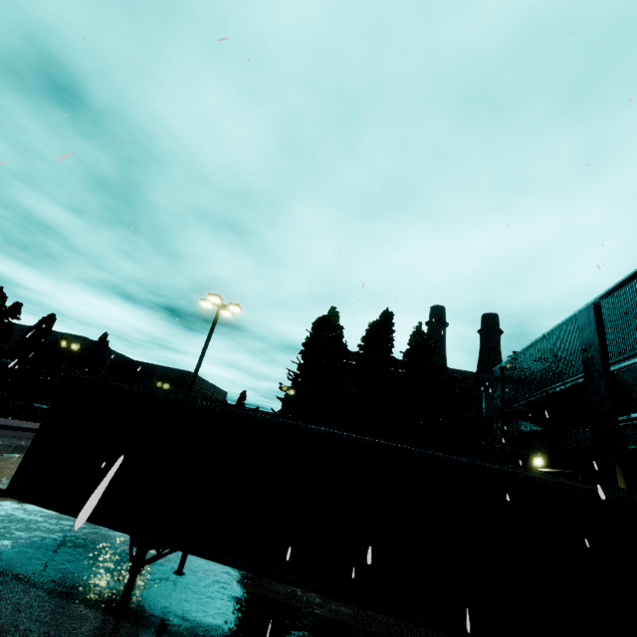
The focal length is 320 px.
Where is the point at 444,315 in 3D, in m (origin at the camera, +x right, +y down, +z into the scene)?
(19.31, -0.53, 48.84)

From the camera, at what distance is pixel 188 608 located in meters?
6.01

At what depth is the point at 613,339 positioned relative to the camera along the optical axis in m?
10.4

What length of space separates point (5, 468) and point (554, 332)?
22920 mm

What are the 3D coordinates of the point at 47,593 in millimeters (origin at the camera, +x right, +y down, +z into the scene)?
(-4647, 4715, 5457)

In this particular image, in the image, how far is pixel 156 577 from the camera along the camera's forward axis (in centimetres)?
689

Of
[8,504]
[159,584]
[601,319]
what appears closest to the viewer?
[159,584]

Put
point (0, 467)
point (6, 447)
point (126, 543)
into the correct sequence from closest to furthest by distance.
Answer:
point (126, 543)
point (0, 467)
point (6, 447)

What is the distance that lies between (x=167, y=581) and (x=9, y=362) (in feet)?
117

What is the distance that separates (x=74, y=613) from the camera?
5.11 meters

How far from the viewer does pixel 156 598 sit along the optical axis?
20.0 feet

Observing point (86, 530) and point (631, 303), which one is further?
point (631, 303)

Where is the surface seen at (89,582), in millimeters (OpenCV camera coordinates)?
(-4387, 5053, 6090)

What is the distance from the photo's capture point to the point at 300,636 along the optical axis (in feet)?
19.5

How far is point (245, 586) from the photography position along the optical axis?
7.46 meters

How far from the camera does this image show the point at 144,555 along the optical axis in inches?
229

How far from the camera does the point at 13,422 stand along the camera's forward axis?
28203 millimetres

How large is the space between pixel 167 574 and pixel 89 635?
2665 mm

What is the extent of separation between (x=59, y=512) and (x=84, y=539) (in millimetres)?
2791

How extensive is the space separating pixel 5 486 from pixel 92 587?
276 inches

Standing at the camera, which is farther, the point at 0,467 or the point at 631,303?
the point at 0,467

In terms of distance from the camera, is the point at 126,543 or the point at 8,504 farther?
the point at 8,504

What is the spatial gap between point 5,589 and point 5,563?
1.08 metres
